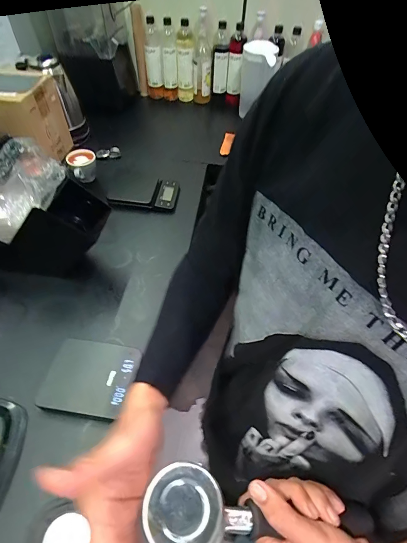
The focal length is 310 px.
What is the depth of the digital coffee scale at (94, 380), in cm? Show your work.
Edge pixels: (48, 370), (129, 385)
Real span ≈ 14.9 cm
Span in the image = √((129 − 48)² + (385 − 370)²) = 82 px
Depth = focal length × real span ÷ span in the image = 310 × 14.9 ÷ 82 = 56.3 cm
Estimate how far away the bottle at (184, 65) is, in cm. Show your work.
Edge pixels: (185, 17), (184, 102)
Real span ≈ 34.8 cm
Span in the image = √((185 − 184)² + (102 − 17)²) = 85 px
Depth = focal length × real span ÷ span in the image = 310 × 34.8 ÷ 85 = 126.9 cm
